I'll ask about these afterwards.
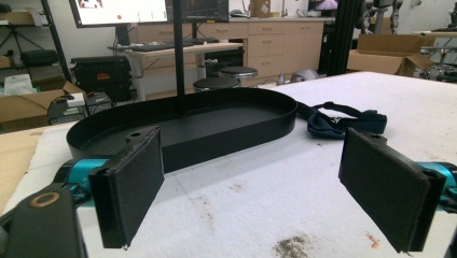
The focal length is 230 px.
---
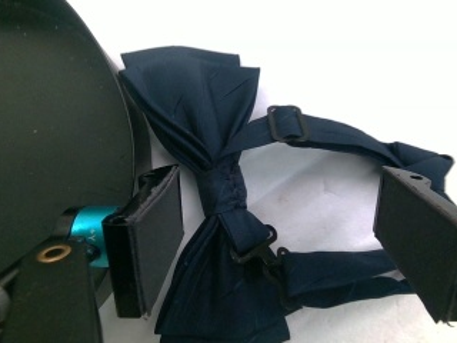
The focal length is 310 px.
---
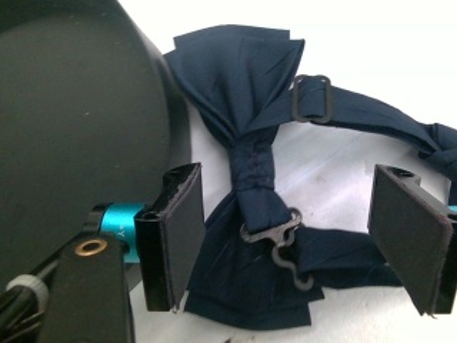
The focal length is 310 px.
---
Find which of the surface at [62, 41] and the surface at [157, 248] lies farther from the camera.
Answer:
the surface at [62, 41]
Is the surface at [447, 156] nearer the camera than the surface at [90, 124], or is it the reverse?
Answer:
the surface at [447, 156]
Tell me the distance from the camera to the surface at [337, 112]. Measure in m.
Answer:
0.1 meters
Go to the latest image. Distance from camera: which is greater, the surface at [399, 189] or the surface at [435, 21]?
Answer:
the surface at [435, 21]
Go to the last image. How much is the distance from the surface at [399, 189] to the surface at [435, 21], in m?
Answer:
0.1 meters
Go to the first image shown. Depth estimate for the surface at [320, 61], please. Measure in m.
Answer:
3.6 meters
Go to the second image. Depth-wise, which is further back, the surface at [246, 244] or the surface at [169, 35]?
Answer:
the surface at [169, 35]
